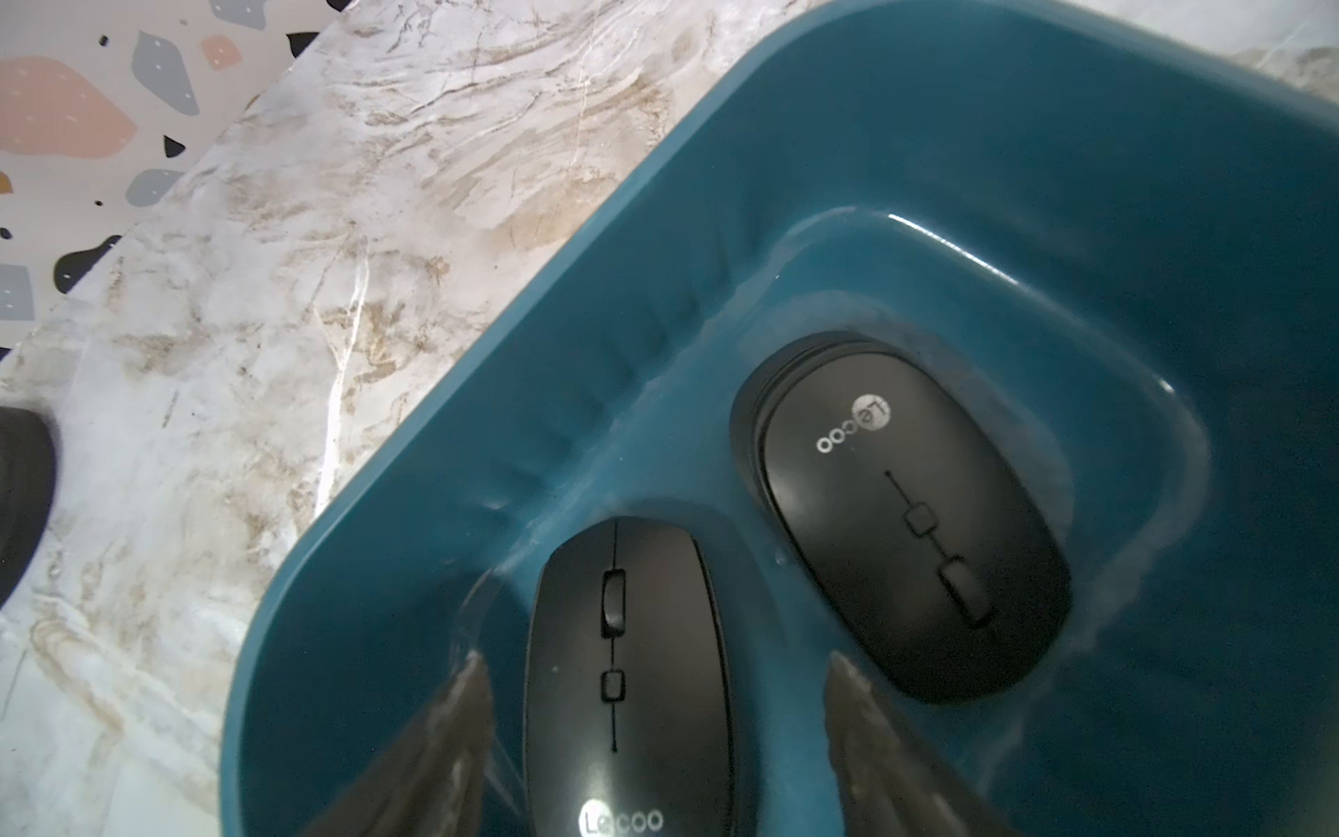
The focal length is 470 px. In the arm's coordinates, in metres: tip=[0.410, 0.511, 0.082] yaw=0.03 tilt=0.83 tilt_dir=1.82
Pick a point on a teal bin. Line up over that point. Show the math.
Teal bin: pixel (1006, 187)
Going straight down, the gripper lands at: (685, 666)
Error right in the image ≈ 0.096 m
Error up in the image ≈ 0.118 m
Image right, in the arm's axes = (cos(yaw), sin(yaw)) = (cos(0.03), sin(0.03)) = (1.000, 0.030)
Image up, in the arm's axes = (-sin(yaw), cos(yaw)) = (-0.030, 1.000)
Move = error right × image right + error up × image up = 0.096 × (1.000, 0.030) + 0.118 × (-0.030, 1.000) = (0.092, 0.121) m
Target = tip + move = (0.410, 0.511) + (0.092, 0.121) = (0.502, 0.632) m
Length of the move = √(0.092² + 0.121²) = 0.152 m
Already lined up (within 0.02 m)? 0.152 ≥ 0.02, so no
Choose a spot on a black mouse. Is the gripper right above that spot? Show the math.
Black mouse: pixel (904, 510)
Going straight down, the gripper lands at: (685, 666)
Error right in the image ≈ 0.055 m
Error up in the image ≈ 0.034 m
Image right, in the arm's axes = (cos(yaw), sin(yaw)) = (cos(0.03), sin(0.03)) = (1.000, 0.030)
Image up, in the arm's axes = (-sin(yaw), cos(yaw)) = (-0.030, 1.000)
Move = error right × image right + error up × image up = 0.055 × (1.000, 0.030) + 0.034 × (-0.030, 1.000) = (0.054, 0.036) m
Target = tip + move = (0.410, 0.511) + (0.054, 0.036) = (0.464, 0.547) m
Length of the move = √(0.054² + 0.036²) = 0.065 m
Lined up (within 0.02 m)? 0.065 ≥ 0.02, so no
